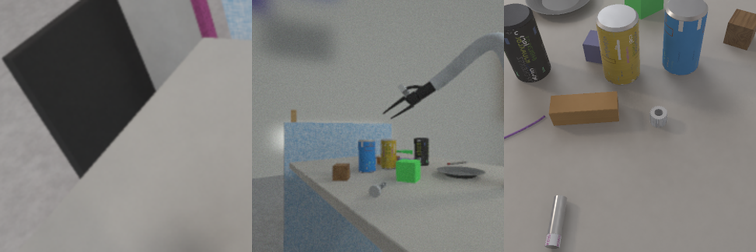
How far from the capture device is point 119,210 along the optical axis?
1.455 feet

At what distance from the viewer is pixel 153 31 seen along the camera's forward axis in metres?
1.50

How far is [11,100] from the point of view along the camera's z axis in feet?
8.67

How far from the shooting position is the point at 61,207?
480mm

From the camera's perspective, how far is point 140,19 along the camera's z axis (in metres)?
1.50
